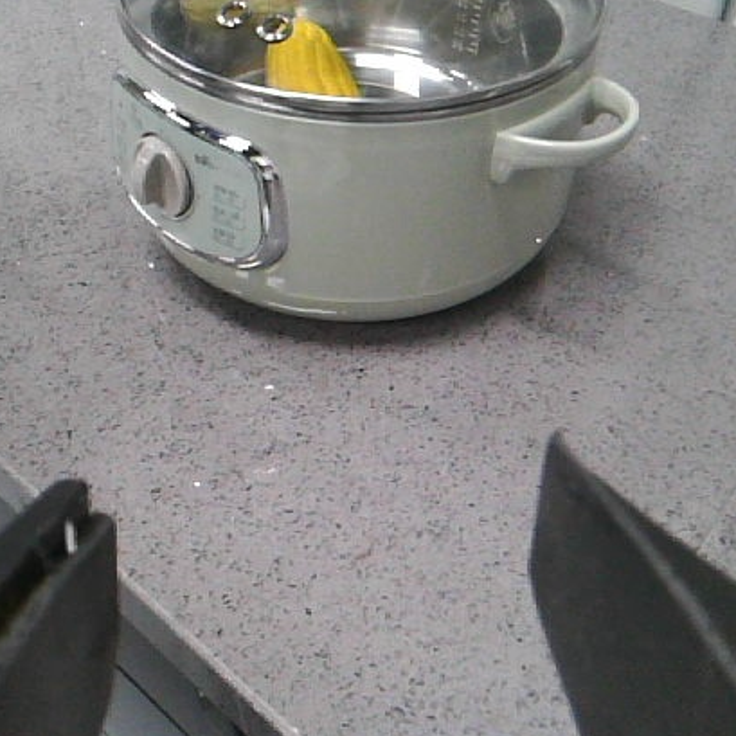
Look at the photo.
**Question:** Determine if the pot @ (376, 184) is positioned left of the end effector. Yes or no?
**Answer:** No.

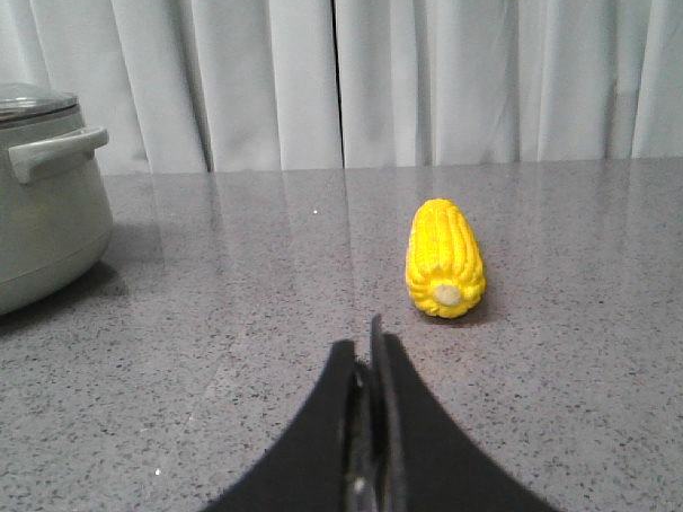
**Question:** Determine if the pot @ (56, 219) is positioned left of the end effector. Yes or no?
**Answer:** Yes.

